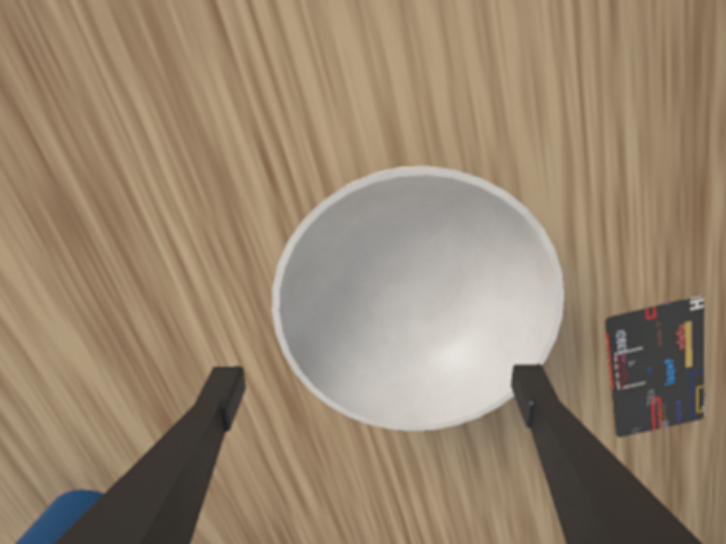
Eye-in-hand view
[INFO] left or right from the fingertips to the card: right
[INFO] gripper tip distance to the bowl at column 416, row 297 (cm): 15
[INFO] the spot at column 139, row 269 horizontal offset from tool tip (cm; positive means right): -12
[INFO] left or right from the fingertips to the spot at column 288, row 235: left
